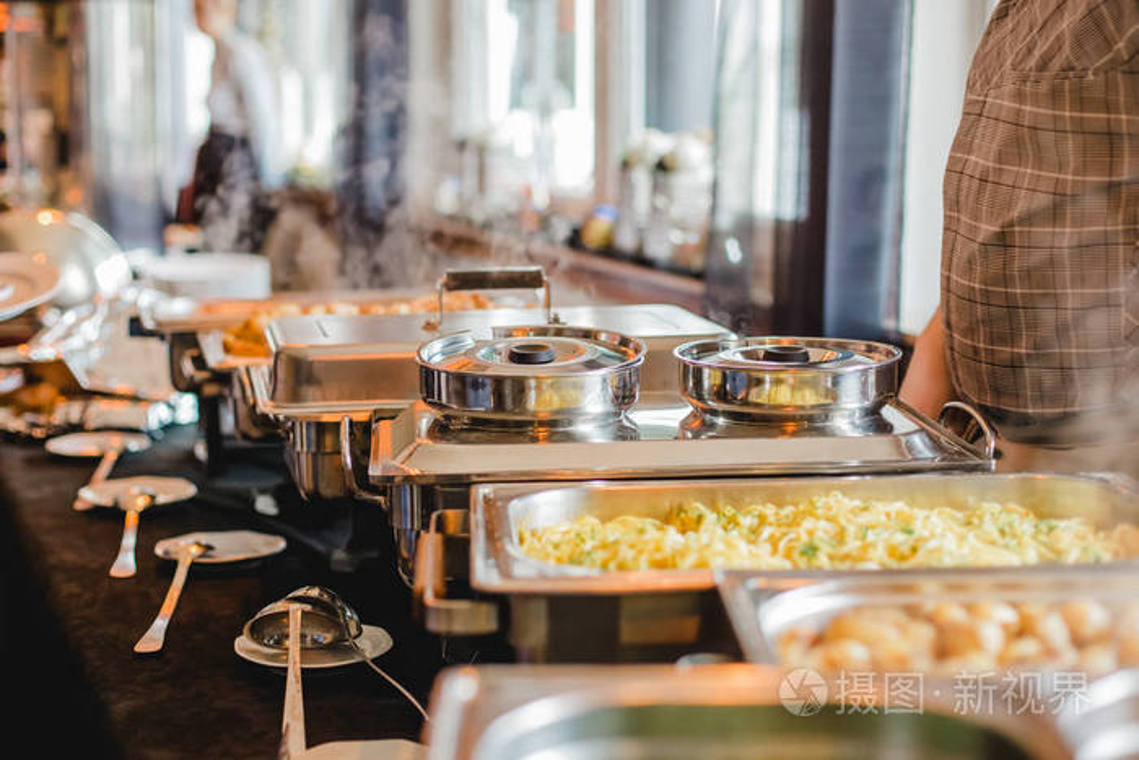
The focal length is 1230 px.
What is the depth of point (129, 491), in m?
2.163
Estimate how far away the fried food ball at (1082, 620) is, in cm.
91.3
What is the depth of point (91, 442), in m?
2.568
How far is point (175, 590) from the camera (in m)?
1.593
